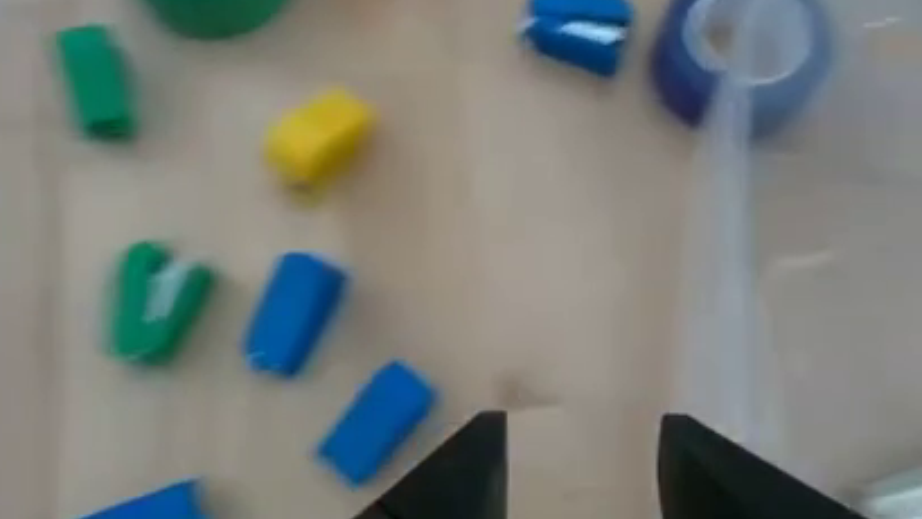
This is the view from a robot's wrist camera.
Which side of the image would the blue roll move toward on its way to the blue stapler at (375,418), the left or the right?
Left.
Would the green stapler at (147,296) need to be nudged right or left to be horizontally centred in the image?
Right.
Is the width of the blue stapler at (375,418) shorter than 49 mm? Return a boolean.
True
To reach the blue roll, which vertical direction in the picture must the blue stapler at (375,418) travel?
Up.
Which way does the green stapler at (147,296) have to go in the picture to reach the blue roll? Up or down?
Up.
